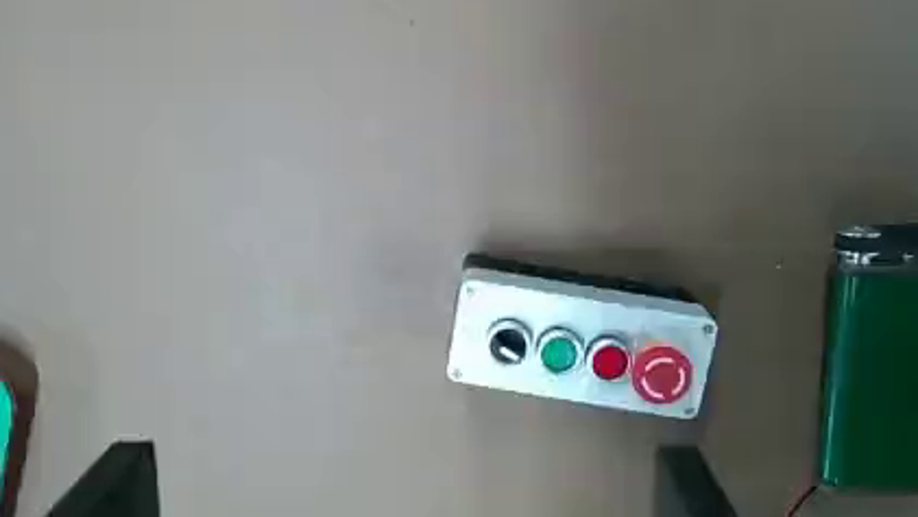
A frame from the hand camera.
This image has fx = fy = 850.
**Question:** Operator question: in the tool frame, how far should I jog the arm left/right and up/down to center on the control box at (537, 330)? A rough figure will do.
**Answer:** Move 2 inches right and 4 inches down.

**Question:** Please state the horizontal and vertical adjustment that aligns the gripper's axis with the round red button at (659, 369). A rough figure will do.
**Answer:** Shift 5 inches right and 5 inches down.

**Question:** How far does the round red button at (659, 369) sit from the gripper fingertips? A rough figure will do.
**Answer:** Estimated at 16 inches.

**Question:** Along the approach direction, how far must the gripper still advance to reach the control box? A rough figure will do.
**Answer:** Approx. 15 inches.

